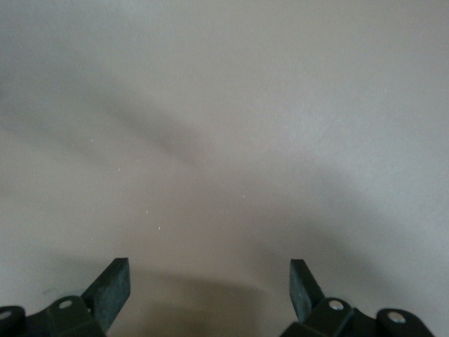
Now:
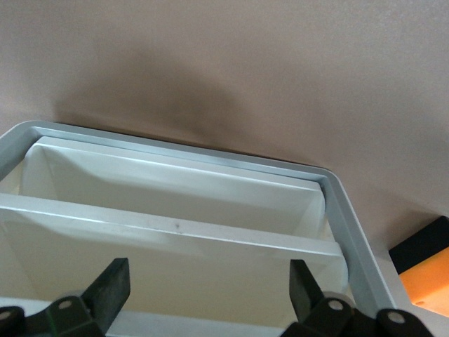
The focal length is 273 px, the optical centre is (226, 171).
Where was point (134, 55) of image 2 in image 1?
[161, 319]
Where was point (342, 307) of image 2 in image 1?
on the gripper
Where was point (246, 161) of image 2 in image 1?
out of view
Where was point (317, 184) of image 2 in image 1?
out of view
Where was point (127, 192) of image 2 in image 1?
out of view
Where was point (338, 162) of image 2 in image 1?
out of view
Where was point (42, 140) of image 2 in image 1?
out of view
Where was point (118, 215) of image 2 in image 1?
out of view
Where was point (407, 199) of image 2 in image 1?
out of view
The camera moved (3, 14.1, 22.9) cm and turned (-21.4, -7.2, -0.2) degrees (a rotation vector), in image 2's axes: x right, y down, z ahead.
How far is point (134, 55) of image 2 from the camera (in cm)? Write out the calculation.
Same point in image 1: (161, 319)
Lens distortion: small
Without the rotation = (161, 319) rotated by (21.4, 7.2, 0.2) degrees = (202, 203)
Disparity in y = 203 - 55 = 148 px
Pixels from centre = 203 - 171 = 32 px
Depth = (focal length * move down - pixels from centre * move ahead) / disparity = (273 * 14.1 - 32 * 22.9) / 148 = (3849.3 - 732.8) / 148 = 3116.5 / 148 = 21.1 cm
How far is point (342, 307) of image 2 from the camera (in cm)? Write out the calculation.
Same point in image 1: it moves with the camera, so can't triangulate
Estimated depth: about 10.2 cm
